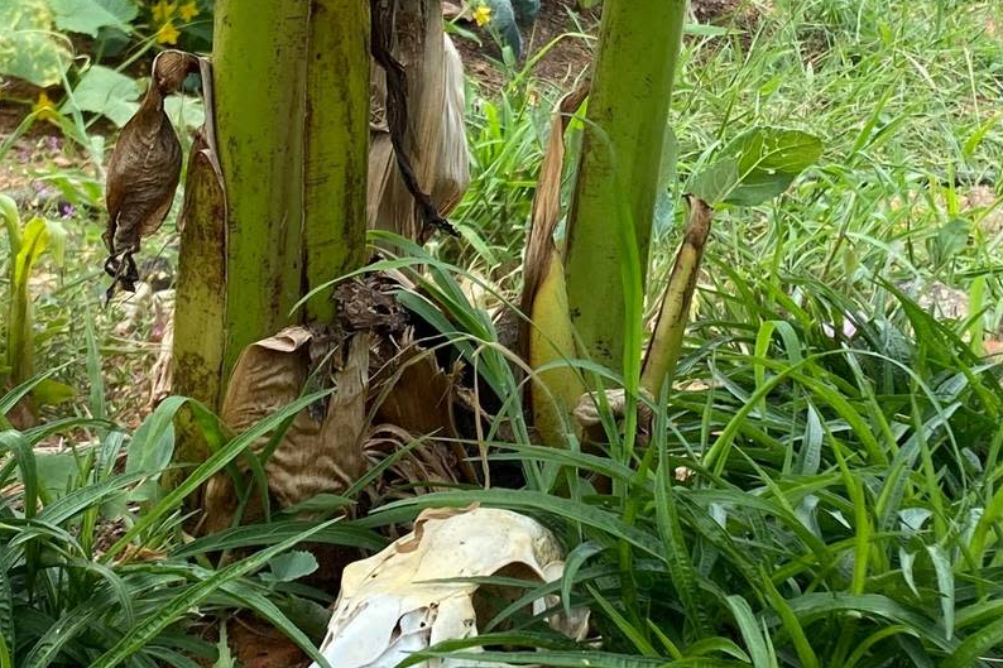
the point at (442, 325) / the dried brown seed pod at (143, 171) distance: 0.34 metres
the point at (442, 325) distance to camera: 2.12 metres
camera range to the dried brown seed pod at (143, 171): 2.09 metres
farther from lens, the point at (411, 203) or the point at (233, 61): the point at (411, 203)
